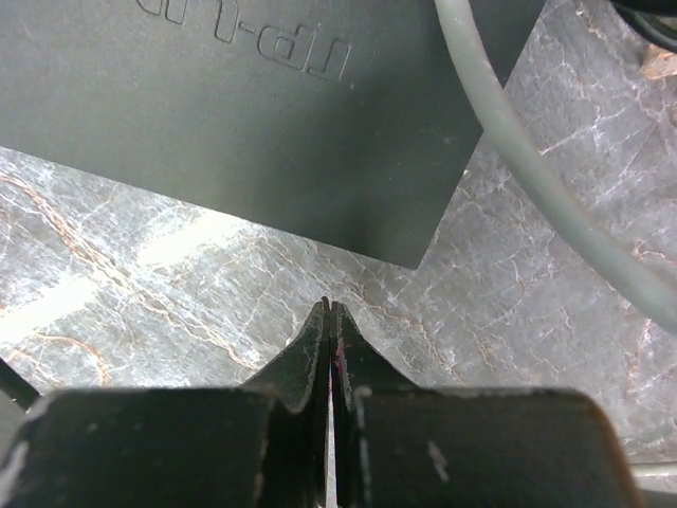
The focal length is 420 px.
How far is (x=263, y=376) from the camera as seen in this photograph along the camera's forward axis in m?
0.084

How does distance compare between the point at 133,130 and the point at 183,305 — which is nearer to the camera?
the point at 133,130

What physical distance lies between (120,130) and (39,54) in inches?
1.09

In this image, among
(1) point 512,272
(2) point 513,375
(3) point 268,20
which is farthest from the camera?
(2) point 513,375

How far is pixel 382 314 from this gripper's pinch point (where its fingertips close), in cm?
3.2

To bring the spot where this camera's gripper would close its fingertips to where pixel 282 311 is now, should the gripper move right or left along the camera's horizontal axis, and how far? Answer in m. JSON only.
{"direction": "left", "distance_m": 0.020}

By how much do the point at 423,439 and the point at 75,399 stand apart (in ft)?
0.092

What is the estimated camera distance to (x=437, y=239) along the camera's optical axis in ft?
0.526

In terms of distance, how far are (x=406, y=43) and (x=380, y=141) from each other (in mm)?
29

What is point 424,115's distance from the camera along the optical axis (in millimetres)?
133

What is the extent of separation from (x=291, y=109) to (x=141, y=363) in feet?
0.403

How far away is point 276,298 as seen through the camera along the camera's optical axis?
166 mm

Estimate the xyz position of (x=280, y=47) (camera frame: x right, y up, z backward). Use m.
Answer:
(-0.016, 0.061, -0.120)

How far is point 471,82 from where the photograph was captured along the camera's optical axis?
109mm

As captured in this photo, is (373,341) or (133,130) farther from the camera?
(373,341)

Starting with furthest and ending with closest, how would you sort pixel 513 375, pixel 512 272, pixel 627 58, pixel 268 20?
pixel 513 375, pixel 512 272, pixel 627 58, pixel 268 20

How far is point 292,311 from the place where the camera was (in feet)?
0.554

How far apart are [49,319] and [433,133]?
0.529 feet

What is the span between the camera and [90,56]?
0.387ft

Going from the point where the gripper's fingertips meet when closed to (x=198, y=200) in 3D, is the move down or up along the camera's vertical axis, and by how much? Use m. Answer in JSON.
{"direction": "up", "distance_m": 0.039}

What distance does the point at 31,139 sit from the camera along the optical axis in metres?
0.126

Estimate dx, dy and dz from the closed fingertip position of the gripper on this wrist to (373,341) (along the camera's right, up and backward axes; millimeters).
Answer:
(18, -16, -29)

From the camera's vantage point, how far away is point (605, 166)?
153 millimetres

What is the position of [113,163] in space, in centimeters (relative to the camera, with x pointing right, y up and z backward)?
(-7.1, 2.9, -13.1)

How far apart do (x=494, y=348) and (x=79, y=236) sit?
0.573 ft

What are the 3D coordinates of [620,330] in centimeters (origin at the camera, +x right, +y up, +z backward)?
(12.9, -3.5, -18.6)

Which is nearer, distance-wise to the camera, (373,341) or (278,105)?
(278,105)
